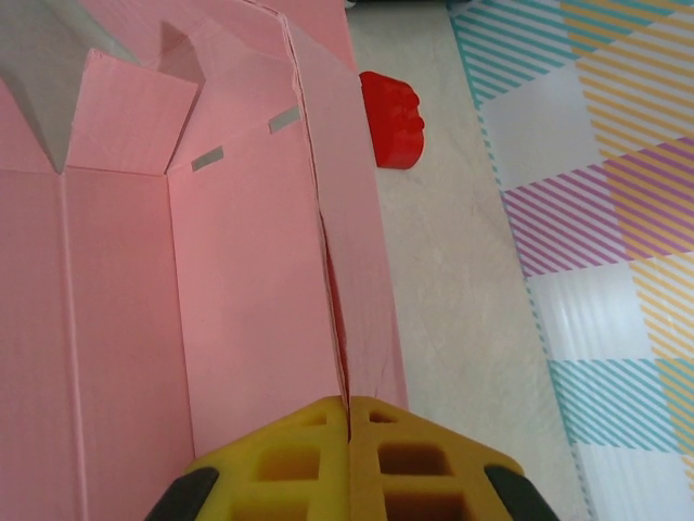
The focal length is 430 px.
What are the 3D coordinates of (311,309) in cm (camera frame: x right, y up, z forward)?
(-1.0, -1.7, 14.8)

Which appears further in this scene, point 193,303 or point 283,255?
point 193,303

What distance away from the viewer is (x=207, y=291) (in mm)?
174

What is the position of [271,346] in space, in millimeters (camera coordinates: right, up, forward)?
(-26, -31, 157)

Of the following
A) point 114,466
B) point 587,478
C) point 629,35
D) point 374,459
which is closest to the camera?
point 374,459

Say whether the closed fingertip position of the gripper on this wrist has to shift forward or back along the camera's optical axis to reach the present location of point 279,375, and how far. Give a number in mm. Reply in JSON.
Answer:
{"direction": "forward", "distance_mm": 63}

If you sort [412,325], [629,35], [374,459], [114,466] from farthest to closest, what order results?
1. [629,35]
2. [412,325]
3. [114,466]
4. [374,459]

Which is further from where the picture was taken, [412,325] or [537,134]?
[537,134]

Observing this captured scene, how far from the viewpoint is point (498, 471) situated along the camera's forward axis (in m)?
0.06

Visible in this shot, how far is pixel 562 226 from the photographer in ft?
1.26

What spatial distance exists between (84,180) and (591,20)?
0.38 m

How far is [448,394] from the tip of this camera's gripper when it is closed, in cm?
21.6

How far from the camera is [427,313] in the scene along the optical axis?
288mm

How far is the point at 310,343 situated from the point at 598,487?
42.5 centimetres

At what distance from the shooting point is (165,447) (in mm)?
167

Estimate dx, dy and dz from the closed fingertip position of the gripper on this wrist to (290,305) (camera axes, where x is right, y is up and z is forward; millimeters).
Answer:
(-20, 19, 61)

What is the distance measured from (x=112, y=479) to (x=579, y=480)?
431 millimetres

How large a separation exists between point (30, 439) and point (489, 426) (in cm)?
28.5

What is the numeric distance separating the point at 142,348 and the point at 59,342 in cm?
2.9

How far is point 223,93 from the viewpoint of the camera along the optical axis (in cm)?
16.6

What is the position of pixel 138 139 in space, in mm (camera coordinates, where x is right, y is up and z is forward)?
(-81, 49, 169)

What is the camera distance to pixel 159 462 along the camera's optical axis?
16.5 centimetres

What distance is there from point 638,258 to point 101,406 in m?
0.39

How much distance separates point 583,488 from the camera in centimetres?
41.6

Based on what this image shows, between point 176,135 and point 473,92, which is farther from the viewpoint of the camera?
point 473,92

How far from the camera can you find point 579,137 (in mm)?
358

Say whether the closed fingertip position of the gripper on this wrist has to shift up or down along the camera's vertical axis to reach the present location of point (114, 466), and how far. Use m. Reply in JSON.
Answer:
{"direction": "down", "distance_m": 0.040}
